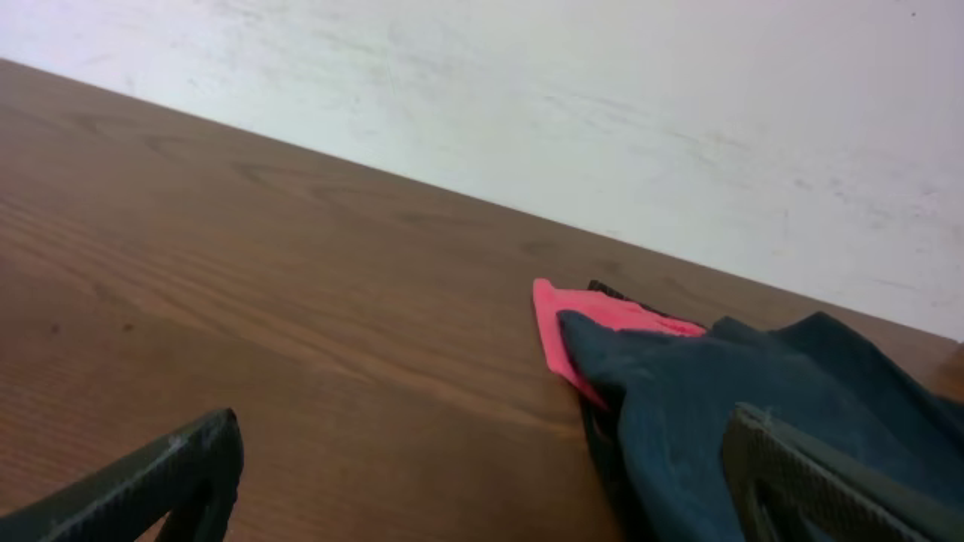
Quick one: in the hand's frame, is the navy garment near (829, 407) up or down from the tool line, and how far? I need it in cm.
13.8 down
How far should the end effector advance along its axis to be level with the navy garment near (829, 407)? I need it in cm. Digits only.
17.5
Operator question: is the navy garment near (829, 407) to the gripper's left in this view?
Nope.
